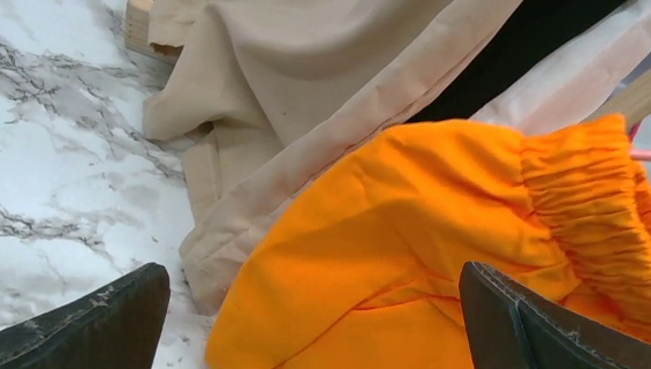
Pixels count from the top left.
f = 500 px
please estimate depth for the point at (137, 193)
=> 40.5cm
depth check: the point at (293, 151) vs the point at (45, 76), which is farther
=> the point at (45, 76)
Depth check: which is nearer the camera, the point at (366, 253) or the point at (138, 28)?
=> the point at (366, 253)
What is the Euclidean distance between the point at (138, 28) and the point at (36, 346)?
=> 41.2cm
So how far away from us is the point at (36, 346) in this picture?
=> 8.4cm
depth from camera for the point at (638, 305)
=> 19.7cm
